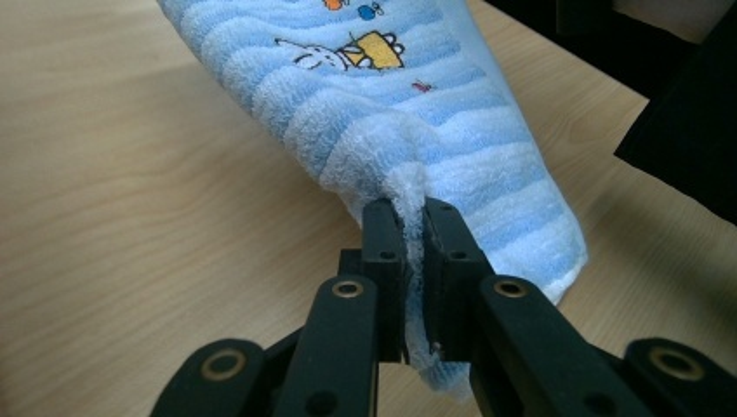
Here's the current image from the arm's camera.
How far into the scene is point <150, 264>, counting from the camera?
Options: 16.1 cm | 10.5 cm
16.1 cm
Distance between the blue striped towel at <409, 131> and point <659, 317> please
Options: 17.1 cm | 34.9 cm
17.1 cm
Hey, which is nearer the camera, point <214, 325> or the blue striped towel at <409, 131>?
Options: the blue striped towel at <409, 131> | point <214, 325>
the blue striped towel at <409, 131>
